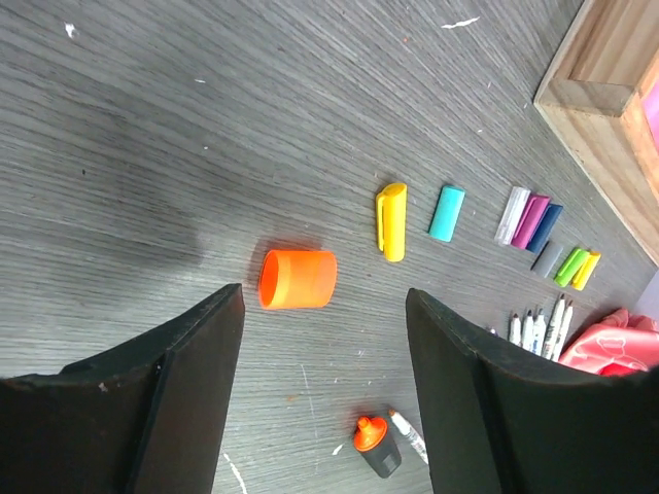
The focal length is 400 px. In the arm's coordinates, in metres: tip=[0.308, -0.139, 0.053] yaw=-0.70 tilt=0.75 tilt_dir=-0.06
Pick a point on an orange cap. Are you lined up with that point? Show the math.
Orange cap: pixel (299, 278)
Spot straight below the gripper: (286, 265)
Gap right in the picture ≈ 0.005 m
Gap up in the picture ≈ -0.006 m
Picture right, in the arm's axes = (cos(yaw), sin(yaw)) = (cos(-0.70), sin(-0.70)) = (0.765, -0.644)
Picture up, in the arm's axes = (-sin(yaw), cos(yaw)) = (0.644, 0.765)
Move = gap right × picture right + gap up × picture up = 0.005 × (0.765, -0.644) + (-0.006) × (0.644, 0.765) = (0.000, -0.008) m
Target = tip + move = (0.308, -0.139) + (0.000, -0.008) = (0.308, -0.147) m
Distance to move = √(0.000² + (-0.008)²) = 0.008 m
Lined up (within 0.02 m)? 0.008 < 0.02, so yes
